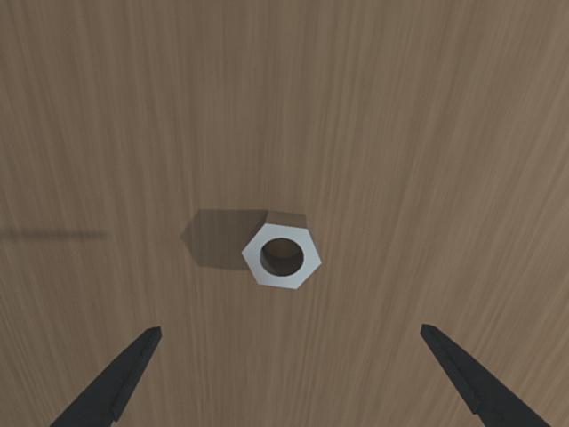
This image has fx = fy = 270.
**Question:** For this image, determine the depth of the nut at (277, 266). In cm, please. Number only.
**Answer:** 16.3

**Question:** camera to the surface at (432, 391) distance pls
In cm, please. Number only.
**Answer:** 21.2

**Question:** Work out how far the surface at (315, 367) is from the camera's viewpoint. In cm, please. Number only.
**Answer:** 20.7

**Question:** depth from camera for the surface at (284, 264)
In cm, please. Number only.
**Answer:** 16.5

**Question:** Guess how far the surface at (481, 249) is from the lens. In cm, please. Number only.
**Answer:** 16.6

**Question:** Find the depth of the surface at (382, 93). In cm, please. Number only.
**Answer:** 13.6

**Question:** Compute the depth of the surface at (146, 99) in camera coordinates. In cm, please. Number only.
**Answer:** 14.0

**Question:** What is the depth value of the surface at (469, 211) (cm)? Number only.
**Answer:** 15.7

